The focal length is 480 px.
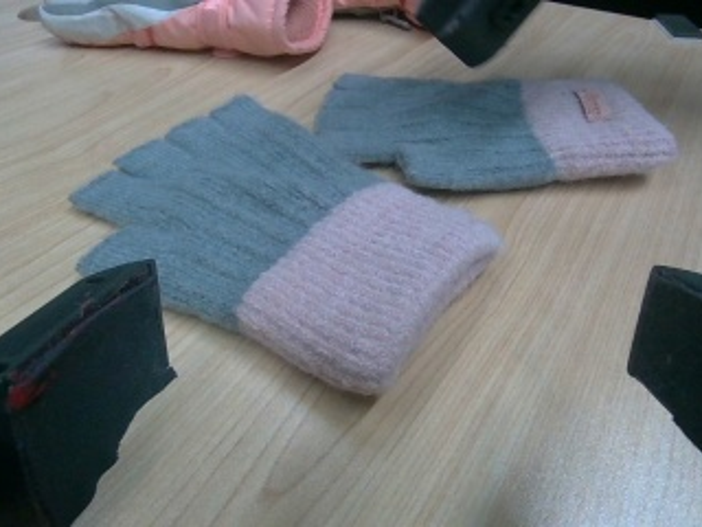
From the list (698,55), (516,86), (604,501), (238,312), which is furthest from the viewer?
(698,55)

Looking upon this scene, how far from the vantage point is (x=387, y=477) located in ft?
0.394

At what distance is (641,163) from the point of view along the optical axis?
0.664ft

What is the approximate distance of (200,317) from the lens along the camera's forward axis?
0.155 meters

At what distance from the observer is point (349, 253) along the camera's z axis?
0.153 meters

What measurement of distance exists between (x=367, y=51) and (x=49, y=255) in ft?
0.761

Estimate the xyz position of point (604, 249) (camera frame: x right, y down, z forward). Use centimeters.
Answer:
(9.6, -0.5, 18.0)

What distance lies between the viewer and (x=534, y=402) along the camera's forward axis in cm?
13.5

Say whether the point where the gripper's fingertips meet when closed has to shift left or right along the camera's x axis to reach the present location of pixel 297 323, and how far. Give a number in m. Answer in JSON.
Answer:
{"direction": "left", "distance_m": 0.026}

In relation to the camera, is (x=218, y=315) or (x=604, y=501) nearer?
(x=604, y=501)

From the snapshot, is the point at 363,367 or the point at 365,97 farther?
the point at 365,97

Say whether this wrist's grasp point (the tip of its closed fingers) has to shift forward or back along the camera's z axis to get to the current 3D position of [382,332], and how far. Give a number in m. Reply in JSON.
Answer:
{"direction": "forward", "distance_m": 0.018}

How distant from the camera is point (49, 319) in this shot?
0.069 m

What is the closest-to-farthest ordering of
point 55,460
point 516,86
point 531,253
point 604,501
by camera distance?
point 55,460 < point 604,501 < point 531,253 < point 516,86

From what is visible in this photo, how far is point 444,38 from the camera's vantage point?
0.195m

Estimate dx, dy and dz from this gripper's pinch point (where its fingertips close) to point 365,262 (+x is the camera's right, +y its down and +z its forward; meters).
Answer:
(-0.006, -0.008, 0.036)

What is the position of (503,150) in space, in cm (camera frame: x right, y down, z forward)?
(6.7, -5.0, 20.9)

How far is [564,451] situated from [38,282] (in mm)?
179

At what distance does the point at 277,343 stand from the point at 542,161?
0.139m

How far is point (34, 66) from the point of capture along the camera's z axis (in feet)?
0.996

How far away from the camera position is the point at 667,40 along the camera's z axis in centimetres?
33.5

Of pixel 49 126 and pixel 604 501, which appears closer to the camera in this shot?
pixel 604 501

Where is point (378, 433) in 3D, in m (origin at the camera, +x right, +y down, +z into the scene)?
(0.007, 0.046, 0.129)

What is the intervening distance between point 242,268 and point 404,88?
15.5 cm

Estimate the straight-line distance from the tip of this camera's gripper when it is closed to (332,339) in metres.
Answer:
0.029

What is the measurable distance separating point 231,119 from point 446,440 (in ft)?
0.571

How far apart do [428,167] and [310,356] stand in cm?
10.1
